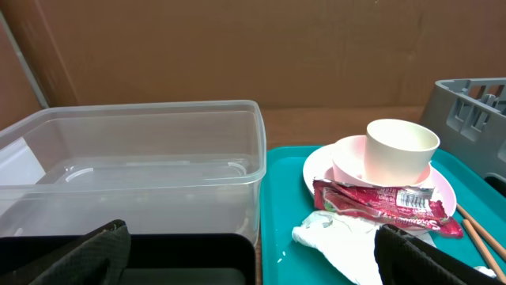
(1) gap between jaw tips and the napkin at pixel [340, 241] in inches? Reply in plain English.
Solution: It's 7.3 inches.
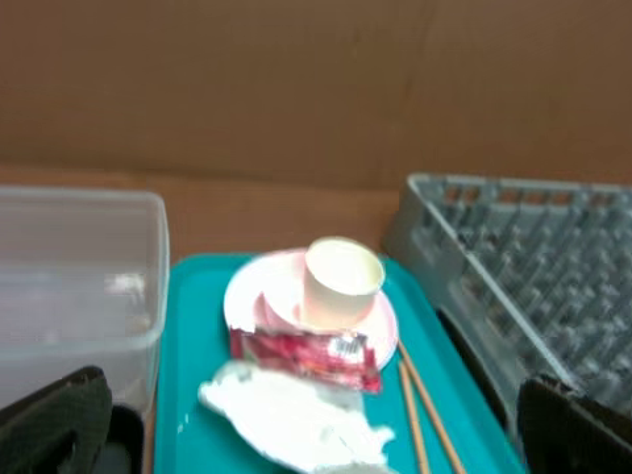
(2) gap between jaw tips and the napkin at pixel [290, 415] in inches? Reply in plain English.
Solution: It's 10.7 inches.
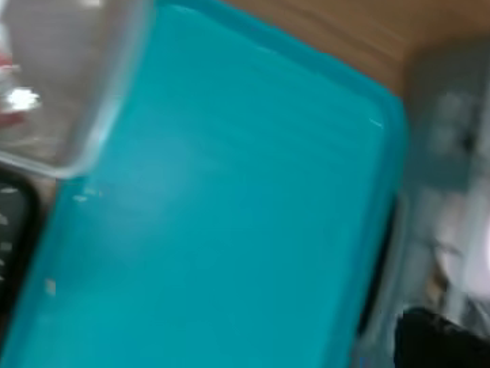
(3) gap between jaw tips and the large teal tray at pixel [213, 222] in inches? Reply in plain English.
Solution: It's 11.7 inches.
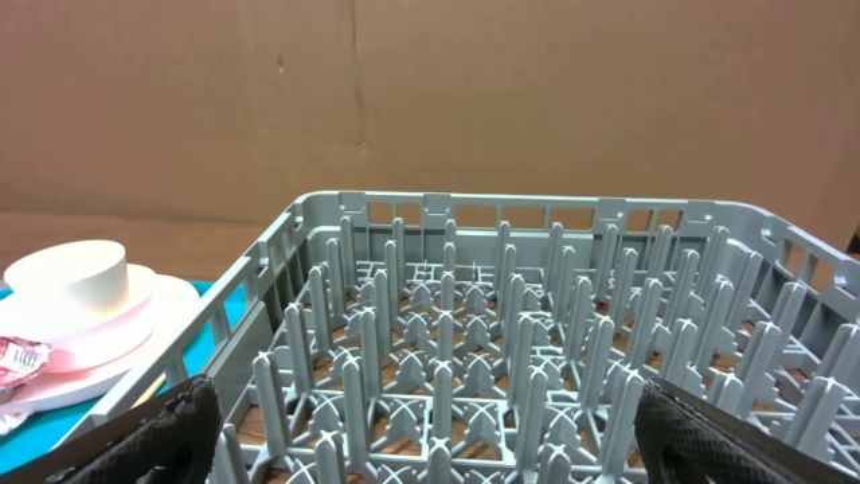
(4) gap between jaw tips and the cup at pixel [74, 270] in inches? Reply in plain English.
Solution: It's 14.5 inches.
